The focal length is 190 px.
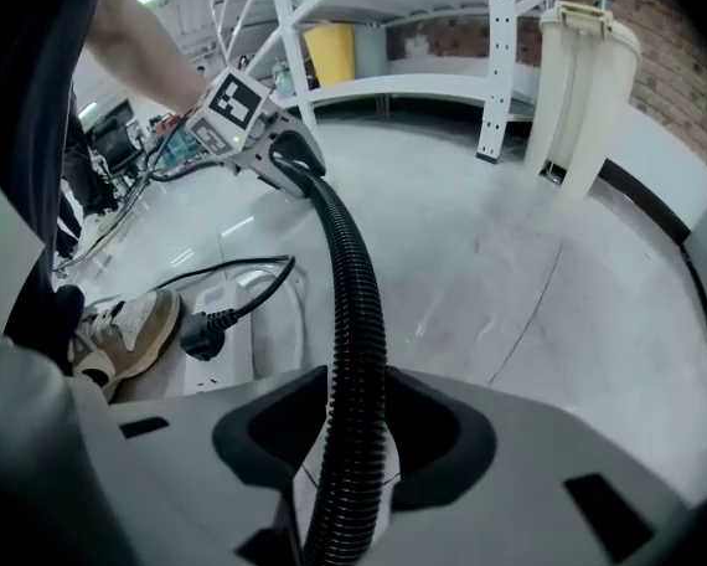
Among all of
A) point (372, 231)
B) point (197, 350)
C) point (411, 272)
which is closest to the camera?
point (197, 350)

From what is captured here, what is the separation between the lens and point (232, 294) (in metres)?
0.161

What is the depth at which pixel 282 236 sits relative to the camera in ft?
0.841

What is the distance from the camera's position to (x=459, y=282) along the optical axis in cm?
18.0

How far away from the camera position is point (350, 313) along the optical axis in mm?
127

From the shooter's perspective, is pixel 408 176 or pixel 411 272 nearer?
pixel 411 272

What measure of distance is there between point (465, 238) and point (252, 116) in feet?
0.963

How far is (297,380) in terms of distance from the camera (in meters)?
0.089

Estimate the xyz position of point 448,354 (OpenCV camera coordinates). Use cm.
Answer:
(7.9, 6.0, 14.2)

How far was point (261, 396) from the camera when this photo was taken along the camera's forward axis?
0.230ft

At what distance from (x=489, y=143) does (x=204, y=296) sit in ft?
1.982

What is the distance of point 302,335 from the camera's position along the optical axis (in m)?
0.165

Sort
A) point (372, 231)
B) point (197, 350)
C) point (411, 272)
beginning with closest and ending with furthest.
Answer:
point (197, 350) → point (411, 272) → point (372, 231)

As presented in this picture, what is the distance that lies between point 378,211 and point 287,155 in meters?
0.179

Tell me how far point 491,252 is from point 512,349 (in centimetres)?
11.8

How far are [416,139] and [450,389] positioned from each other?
65.4 cm

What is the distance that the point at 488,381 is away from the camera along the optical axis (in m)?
0.124

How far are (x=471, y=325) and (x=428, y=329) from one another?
1.64 inches

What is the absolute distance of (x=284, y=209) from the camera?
30.2 centimetres

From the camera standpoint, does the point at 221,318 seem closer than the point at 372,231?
Yes

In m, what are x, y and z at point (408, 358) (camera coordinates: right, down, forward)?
(0.045, 0.061, 0.145)

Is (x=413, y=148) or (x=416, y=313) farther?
(x=413, y=148)

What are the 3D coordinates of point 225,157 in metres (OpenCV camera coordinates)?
(-0.157, -0.153, 0.176)
